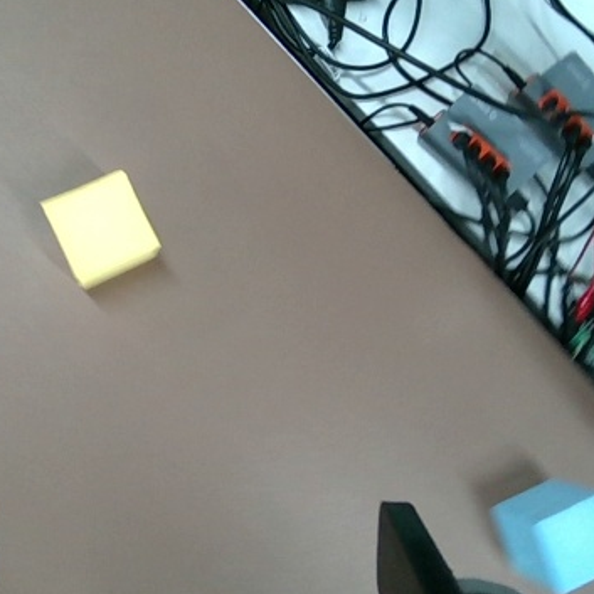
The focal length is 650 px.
Input: To grab the light blue block at column 559, row 532 from the side while staying clear of the yellow block at column 98, row 221, approach from its left or right side, camera's view?
a. right
b. left
Output: a.
Input: Were the light blue block at column 559, row 532 swapped with the yellow block at column 98, row 221, would the light blue block at column 559, row 532 move toward the left side of the frame?
a. no
b. yes
Output: b.
